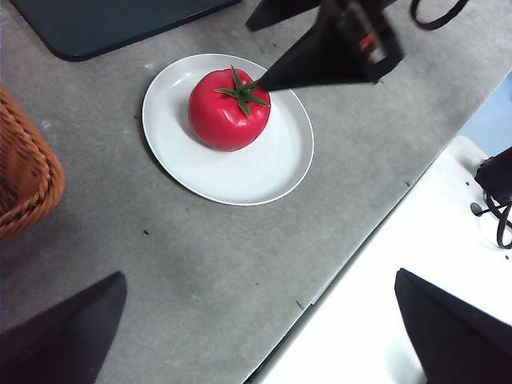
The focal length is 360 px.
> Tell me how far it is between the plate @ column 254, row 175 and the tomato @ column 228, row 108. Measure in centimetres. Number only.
8
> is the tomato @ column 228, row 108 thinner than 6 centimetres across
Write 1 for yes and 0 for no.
0
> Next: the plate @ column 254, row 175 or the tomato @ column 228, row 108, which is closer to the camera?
tomato
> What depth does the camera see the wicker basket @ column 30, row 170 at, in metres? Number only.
0.26
